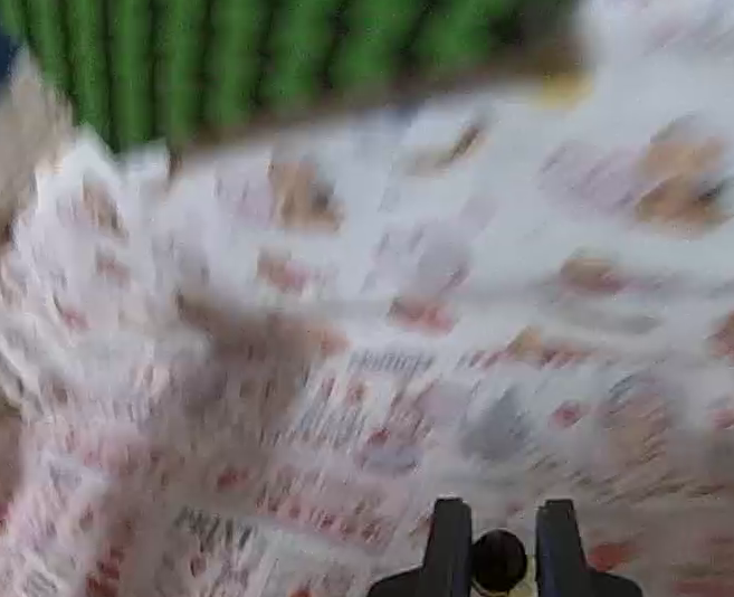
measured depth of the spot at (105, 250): 35.5 cm
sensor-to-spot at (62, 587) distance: 31.8 cm
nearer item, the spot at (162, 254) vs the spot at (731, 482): The spot at (731, 482)
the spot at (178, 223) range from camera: 29.8 cm
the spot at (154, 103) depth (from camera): 21.2 cm
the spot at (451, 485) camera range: 24.6 cm
